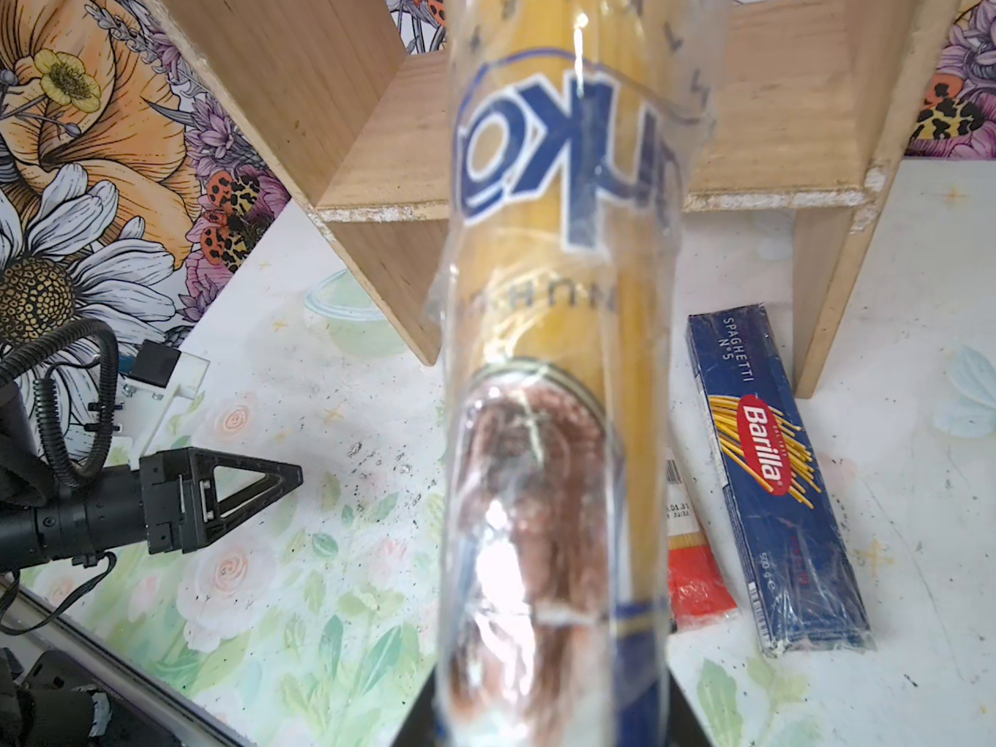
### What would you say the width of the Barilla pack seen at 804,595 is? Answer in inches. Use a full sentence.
For the Barilla pack seen at 804,595, the width is 3 inches.

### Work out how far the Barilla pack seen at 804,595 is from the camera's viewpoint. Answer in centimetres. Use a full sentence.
Seen from the camera, the Barilla pack seen at 804,595 lies at a depth of 33 centimetres.

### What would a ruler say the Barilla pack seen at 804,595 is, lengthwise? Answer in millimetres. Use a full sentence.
Taking its longest dimension, the Barilla pack seen at 804,595 measures about 263 millimetres.

